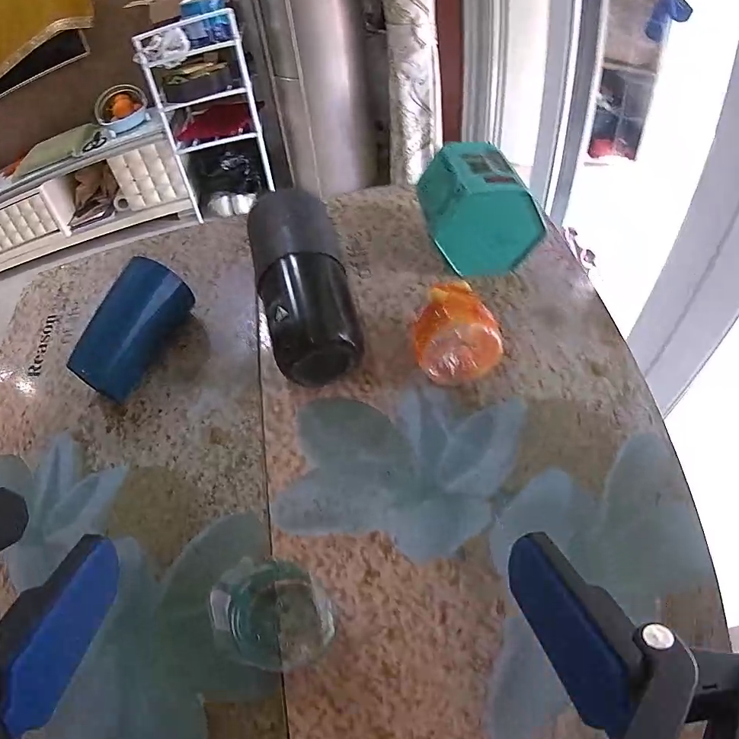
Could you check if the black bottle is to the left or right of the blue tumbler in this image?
Right
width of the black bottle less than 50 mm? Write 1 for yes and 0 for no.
0
